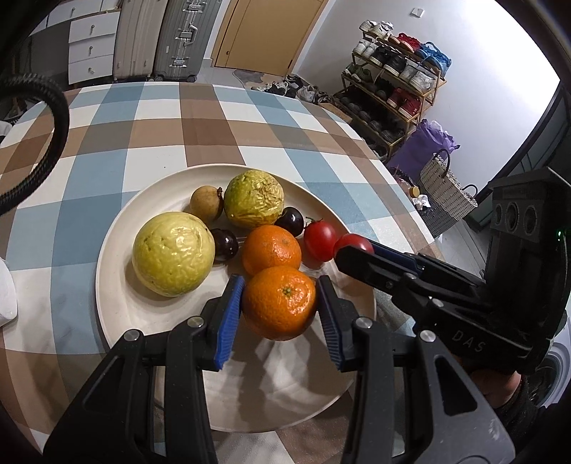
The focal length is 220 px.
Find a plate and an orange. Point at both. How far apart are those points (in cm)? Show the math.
Plate: pixel (270, 386), depth ≈ 11.3 cm
Orange: pixel (278, 298), depth ≈ 10.1 cm
Gap across the image ≈ 6.9 cm
Depth gap = 11.3 − 10.1 = 1.2 cm
Distance = √(gap across the image² + depth gap²) = √(6.9² + 1.2²) = 7.0 cm
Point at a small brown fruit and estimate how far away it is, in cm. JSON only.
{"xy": [207, 203], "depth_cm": 15.4}
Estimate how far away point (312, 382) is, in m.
0.118
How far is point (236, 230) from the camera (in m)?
0.172
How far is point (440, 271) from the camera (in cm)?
13.7
